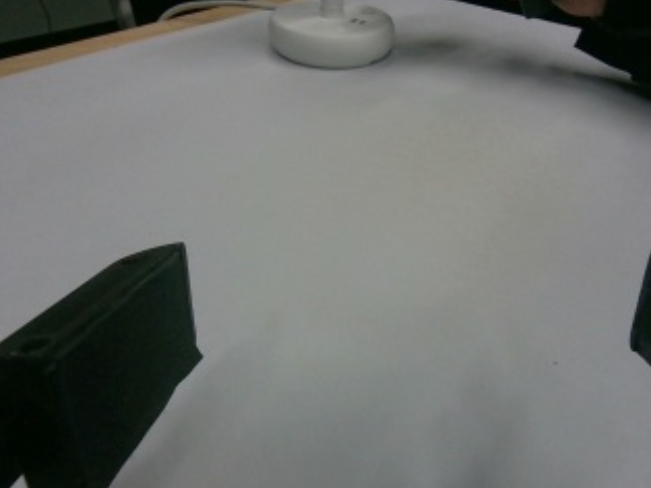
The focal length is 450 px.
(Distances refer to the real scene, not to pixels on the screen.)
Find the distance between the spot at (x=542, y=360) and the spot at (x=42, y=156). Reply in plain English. Looks like 303 mm.
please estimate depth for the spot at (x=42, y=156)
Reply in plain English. I'd estimate 291 mm.
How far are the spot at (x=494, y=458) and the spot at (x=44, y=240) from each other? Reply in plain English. They're about 225 mm apart.
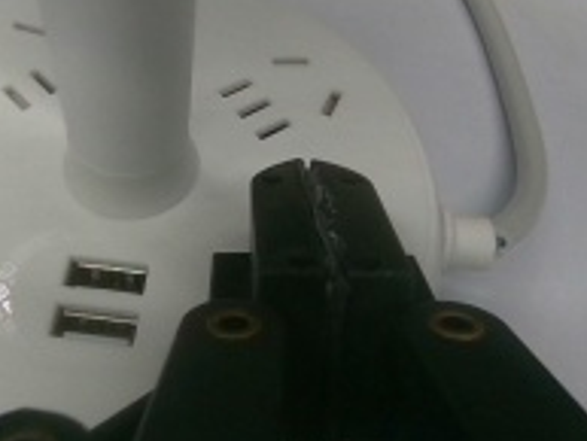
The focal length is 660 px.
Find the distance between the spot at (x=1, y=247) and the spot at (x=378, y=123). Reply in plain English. Looks like 76 mm.
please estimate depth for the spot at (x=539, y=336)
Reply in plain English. I'd estimate 149 mm.
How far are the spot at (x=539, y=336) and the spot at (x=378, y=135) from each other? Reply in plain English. They're about 58 mm apart.
